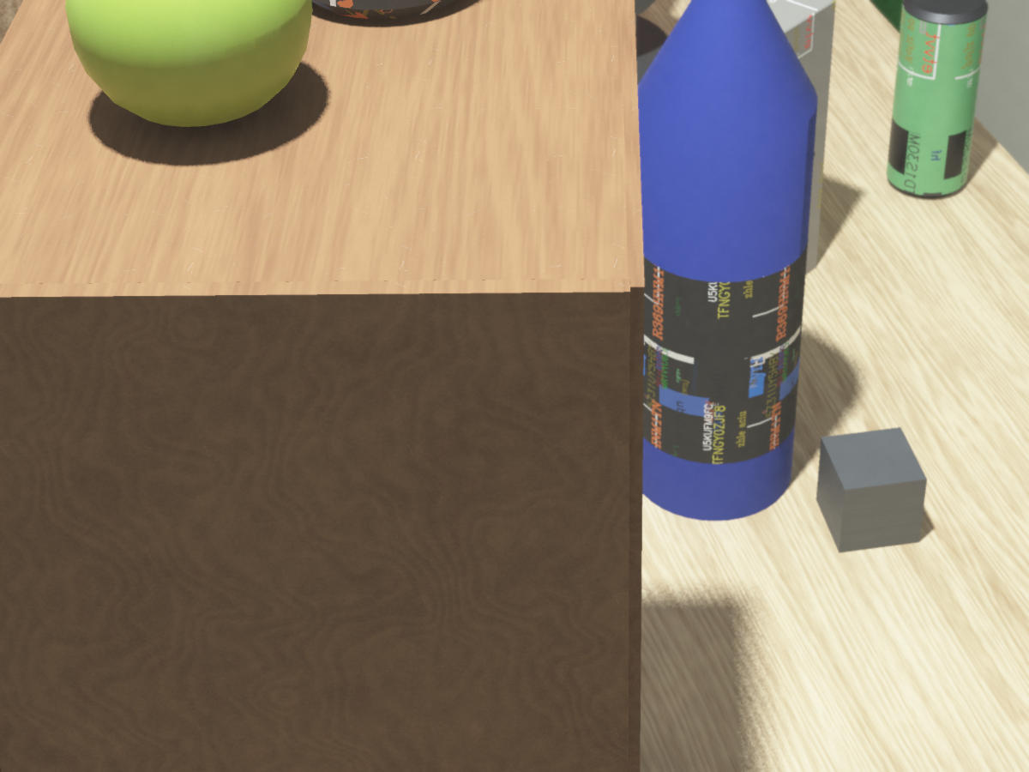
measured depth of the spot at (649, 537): 103.0 cm
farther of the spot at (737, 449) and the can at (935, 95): the can at (935, 95)
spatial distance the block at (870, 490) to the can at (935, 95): 35.2 cm
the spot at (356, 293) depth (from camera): 46.9 cm
